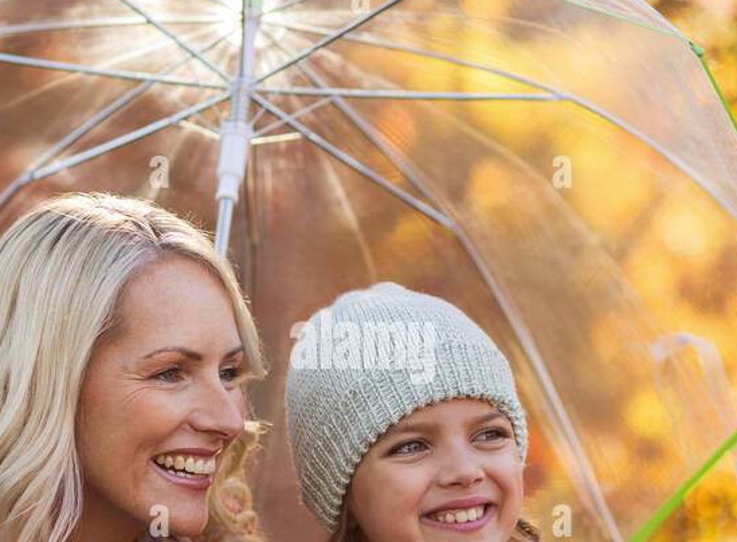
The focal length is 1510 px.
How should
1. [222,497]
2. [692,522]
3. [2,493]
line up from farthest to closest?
[692,522]
[222,497]
[2,493]

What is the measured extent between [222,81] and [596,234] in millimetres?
757

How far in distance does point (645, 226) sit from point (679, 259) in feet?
0.29

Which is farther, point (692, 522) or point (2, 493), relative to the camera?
point (692, 522)

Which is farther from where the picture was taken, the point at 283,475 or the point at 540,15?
the point at 283,475

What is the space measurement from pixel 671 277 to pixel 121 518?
3.42 ft

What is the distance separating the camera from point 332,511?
2526mm

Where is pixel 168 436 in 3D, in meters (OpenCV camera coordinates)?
(-0.32, 0.27, 2.41)

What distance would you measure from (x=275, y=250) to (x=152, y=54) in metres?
0.46

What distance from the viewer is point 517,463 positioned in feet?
8.05

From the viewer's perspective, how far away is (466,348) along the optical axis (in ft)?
8.14

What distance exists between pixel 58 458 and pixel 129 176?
2.59 ft

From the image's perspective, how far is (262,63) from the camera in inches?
112

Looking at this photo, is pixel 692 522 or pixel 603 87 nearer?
pixel 603 87

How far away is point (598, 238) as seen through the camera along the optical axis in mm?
2753

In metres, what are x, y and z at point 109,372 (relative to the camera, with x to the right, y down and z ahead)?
(-0.42, 0.17, 2.46)

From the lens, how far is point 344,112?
293cm

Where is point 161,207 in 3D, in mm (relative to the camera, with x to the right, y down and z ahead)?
(-417, -127, 3070)

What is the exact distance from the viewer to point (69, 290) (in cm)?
245

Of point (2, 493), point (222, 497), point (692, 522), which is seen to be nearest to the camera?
point (2, 493)

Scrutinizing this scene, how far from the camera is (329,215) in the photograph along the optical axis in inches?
119

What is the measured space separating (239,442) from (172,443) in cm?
43

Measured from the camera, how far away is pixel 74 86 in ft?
9.73
